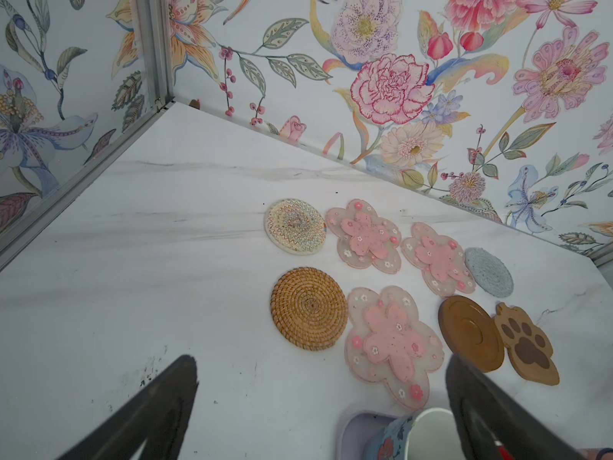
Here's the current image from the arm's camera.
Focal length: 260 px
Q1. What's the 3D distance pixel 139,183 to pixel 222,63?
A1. ~28.4cm

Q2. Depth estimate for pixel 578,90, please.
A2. ~45.2cm

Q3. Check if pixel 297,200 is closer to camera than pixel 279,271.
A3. no

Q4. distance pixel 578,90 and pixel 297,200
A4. ~56.7cm

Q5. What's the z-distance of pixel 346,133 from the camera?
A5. ~57.5cm

